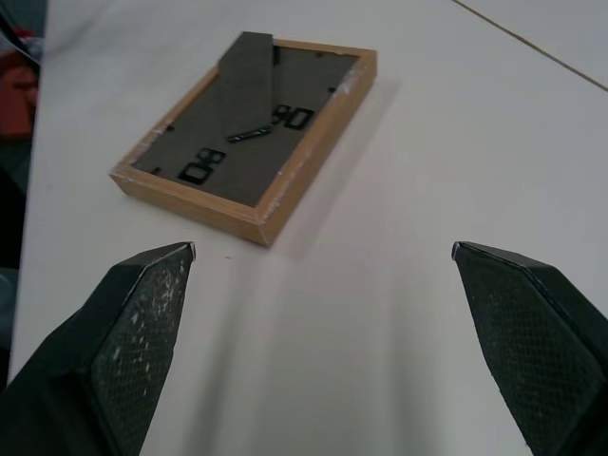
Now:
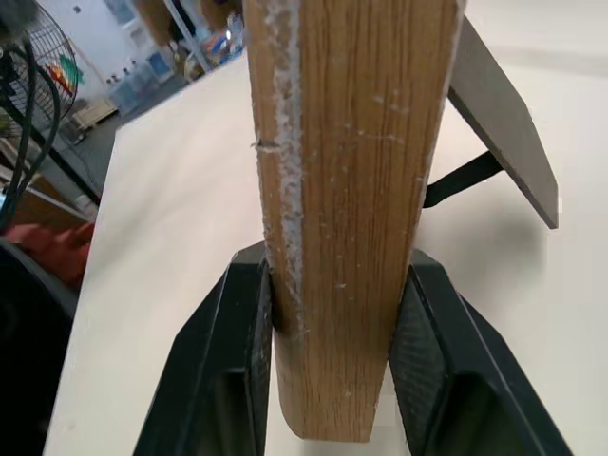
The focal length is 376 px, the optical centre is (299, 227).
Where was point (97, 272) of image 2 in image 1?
[56, 95]
